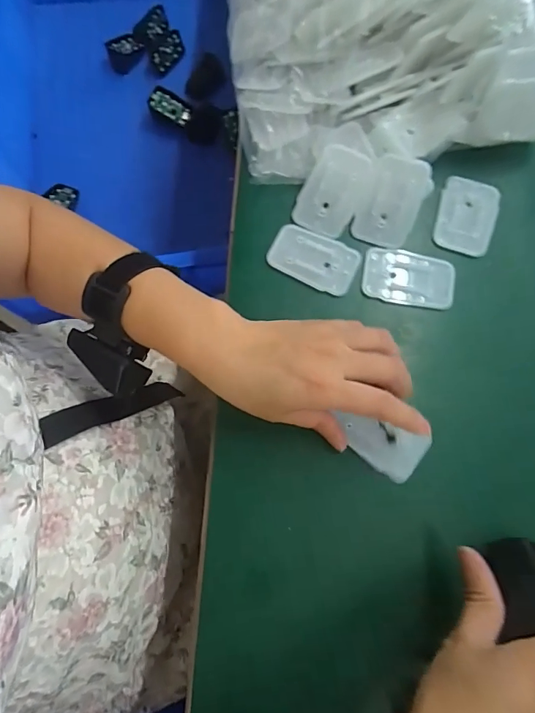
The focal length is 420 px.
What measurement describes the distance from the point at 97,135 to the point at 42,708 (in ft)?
2.678

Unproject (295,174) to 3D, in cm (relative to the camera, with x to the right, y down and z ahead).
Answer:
(2.3, -15.3, 34.4)

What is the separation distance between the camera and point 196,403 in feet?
1.505

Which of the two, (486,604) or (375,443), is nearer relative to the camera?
(486,604)

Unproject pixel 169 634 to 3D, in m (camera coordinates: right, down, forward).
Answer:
(-0.088, 0.246, 0.381)

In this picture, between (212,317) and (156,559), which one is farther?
(156,559)

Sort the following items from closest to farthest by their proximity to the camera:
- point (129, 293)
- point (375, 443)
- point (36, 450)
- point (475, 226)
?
point (36, 450), point (129, 293), point (375, 443), point (475, 226)

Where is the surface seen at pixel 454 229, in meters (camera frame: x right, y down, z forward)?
(0.152, -0.104, 0.347)

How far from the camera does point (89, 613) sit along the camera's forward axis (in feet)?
0.961

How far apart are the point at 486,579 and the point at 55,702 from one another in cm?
31.5

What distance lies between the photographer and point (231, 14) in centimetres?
36.2

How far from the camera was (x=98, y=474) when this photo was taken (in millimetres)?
309

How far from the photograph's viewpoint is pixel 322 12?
1.016ft

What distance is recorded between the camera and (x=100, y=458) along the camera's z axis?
0.315 meters

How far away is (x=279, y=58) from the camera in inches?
13.47

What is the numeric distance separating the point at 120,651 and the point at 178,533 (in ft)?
0.299

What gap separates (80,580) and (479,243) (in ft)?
1.277

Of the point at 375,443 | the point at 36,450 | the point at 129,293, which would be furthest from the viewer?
the point at 375,443

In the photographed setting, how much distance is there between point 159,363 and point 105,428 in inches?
4.97

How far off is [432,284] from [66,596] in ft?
1.140

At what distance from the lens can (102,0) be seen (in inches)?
27.14

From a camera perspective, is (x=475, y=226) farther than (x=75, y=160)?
No

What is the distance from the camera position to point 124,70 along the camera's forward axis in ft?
2.164
